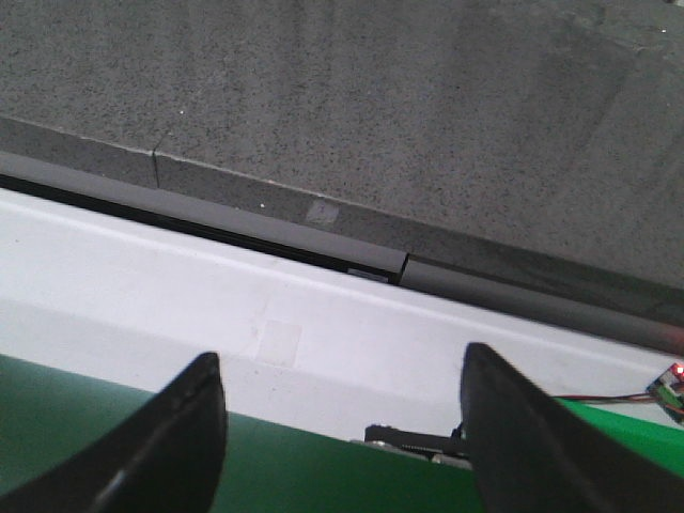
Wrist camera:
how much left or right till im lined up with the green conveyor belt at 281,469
left by 3.7 centimeters
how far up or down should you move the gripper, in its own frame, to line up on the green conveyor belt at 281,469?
down by 15.6 centimeters
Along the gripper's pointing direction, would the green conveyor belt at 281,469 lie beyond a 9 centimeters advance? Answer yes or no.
yes
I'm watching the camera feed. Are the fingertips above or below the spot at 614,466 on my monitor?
above
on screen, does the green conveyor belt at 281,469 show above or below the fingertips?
below
